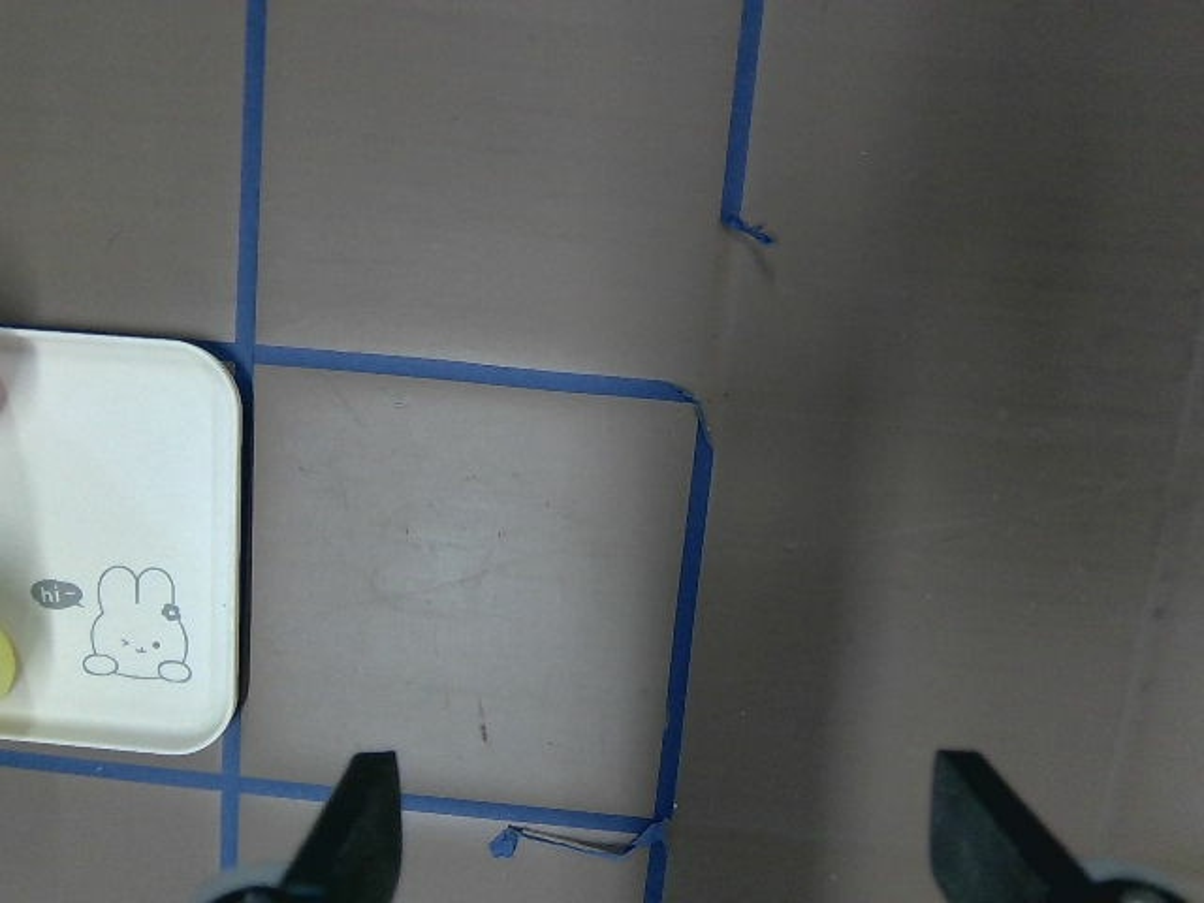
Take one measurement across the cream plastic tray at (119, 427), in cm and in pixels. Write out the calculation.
Real size ≈ 22.6 cm
Edges: (120, 337), (120, 747)
Apparent size = 747 - 337 = 410 px
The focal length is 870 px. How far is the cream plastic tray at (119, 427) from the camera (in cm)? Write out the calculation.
Depth = focal length · real size / apparent size = 870 · 22.6 / 410 = 48.0 cm
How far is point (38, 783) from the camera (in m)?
0.489
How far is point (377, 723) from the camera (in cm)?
47.8
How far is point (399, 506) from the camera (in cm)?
46.0
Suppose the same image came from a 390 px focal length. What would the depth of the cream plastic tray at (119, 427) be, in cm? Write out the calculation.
Depth = focal length · real size / apparent size = 390 · 22.6 / 410 = 21.5 cm
